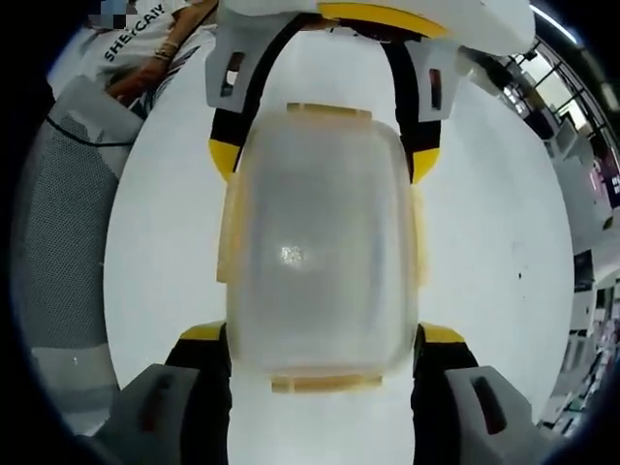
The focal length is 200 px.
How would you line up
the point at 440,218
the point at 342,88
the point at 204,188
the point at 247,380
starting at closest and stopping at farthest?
the point at 247,380 < the point at 204,188 < the point at 440,218 < the point at 342,88

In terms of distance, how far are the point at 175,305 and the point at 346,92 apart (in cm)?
31.8

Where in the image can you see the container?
[320, 242]

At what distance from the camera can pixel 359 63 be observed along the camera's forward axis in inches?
9.85

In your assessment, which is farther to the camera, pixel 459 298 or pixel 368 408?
pixel 459 298

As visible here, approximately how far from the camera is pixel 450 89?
6.8cm

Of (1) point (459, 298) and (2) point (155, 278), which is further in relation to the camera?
(1) point (459, 298)

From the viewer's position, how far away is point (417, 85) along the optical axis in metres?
0.072

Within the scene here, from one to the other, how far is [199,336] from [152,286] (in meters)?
0.132

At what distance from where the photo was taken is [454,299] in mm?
182

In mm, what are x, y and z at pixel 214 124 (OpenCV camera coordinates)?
(-57, -63, 93)

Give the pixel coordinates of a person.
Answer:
(145, 48)

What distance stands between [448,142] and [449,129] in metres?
0.036

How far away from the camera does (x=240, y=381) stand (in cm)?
14.4

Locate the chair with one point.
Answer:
(58, 242)

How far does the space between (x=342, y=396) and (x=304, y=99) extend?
33.1cm

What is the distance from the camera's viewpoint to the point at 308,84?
0.222 m

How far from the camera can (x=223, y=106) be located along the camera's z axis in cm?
8.2

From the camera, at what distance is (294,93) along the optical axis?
0.705 ft

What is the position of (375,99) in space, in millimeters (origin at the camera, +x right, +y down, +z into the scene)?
(80, -188, 229)
